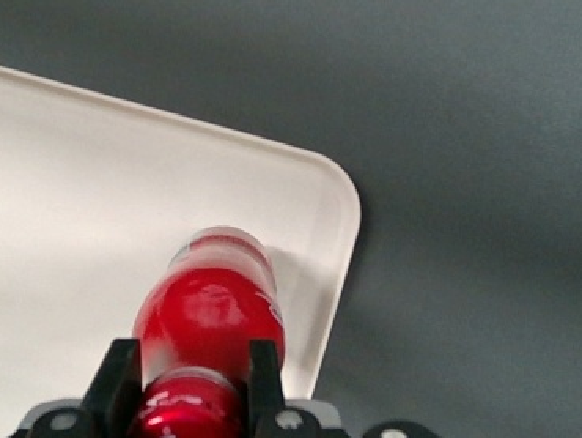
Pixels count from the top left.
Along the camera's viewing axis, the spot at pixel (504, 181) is 346 mm out.
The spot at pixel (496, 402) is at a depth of 343 mm.
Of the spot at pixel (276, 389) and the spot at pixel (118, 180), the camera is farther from the spot at pixel (118, 180).
